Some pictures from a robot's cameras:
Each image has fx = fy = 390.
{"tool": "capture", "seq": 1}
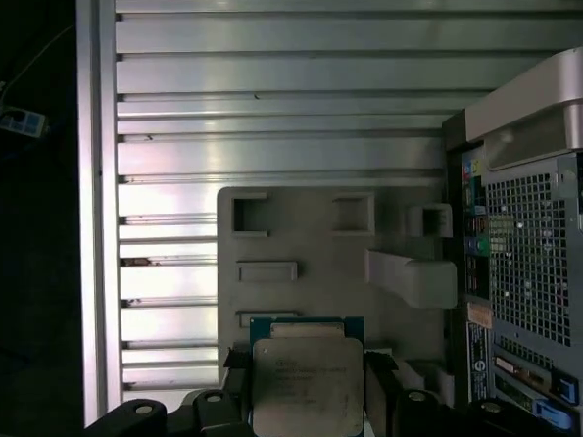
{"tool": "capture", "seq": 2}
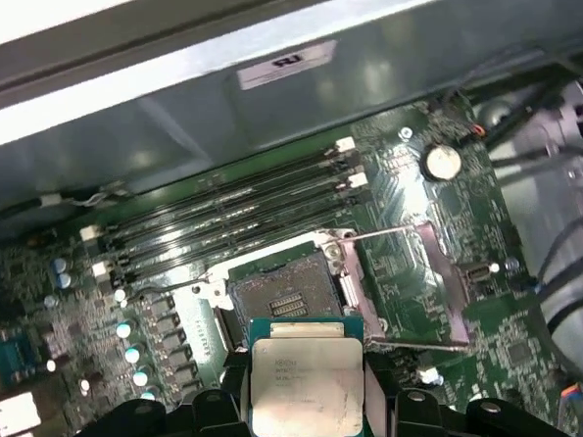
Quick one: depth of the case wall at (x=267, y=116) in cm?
From the lens, the case wall at (x=267, y=116) is about 16.7 cm away.

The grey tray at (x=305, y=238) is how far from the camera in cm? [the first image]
The distance from the camera to the grey tray at (x=305, y=238) comes out to 37.1 cm.

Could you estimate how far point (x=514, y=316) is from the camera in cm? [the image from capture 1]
The depth at point (x=514, y=316) is 29.5 cm.

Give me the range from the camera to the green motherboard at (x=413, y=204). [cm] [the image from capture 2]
The green motherboard at (x=413, y=204) has a depth from the camera of 23.3 cm.

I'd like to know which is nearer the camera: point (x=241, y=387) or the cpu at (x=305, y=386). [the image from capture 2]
Between point (x=241, y=387) and the cpu at (x=305, y=386), the one that comes first in depth is point (x=241, y=387).

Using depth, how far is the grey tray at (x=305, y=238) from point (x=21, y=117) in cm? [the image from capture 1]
The estimated distance from point (x=21, y=117) to the grey tray at (x=305, y=238) is 117.1 cm.

